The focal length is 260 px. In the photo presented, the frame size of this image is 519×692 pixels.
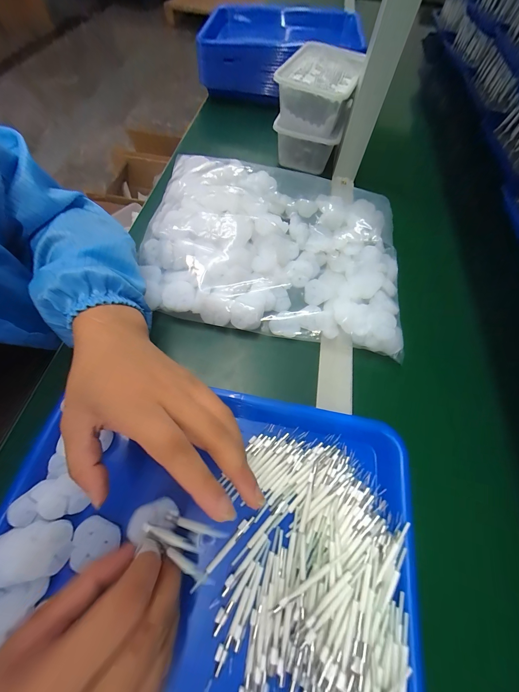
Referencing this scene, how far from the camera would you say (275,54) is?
1.619 feet

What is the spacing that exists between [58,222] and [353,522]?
1.313 feet

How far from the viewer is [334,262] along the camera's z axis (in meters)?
0.372

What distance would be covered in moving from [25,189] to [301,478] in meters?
0.379

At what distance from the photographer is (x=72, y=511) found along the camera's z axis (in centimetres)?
21.8

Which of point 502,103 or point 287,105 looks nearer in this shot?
point 287,105

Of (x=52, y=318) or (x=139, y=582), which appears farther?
(x=52, y=318)

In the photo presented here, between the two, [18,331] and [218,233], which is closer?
[18,331]

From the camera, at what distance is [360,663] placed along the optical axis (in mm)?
177

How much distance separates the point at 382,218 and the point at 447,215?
411mm

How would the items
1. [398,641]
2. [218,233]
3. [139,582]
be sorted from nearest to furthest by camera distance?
[139,582] → [398,641] → [218,233]

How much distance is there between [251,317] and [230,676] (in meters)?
0.299

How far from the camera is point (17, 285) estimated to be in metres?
0.256

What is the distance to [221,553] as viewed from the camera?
219mm

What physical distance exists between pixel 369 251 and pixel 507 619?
2.571 ft

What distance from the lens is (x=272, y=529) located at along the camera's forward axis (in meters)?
0.229

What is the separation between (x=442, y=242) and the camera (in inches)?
28.81

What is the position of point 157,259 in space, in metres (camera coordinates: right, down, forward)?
(-0.135, -0.115, 0.345)

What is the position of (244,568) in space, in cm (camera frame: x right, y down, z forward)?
(-1.2, 18.3, 21.4)

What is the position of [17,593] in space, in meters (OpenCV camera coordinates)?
(-0.178, 0.181, 0.191)

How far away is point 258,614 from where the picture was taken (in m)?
0.199

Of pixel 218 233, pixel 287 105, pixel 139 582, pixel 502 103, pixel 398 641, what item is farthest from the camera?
pixel 502 103

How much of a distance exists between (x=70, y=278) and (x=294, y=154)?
0.448 m
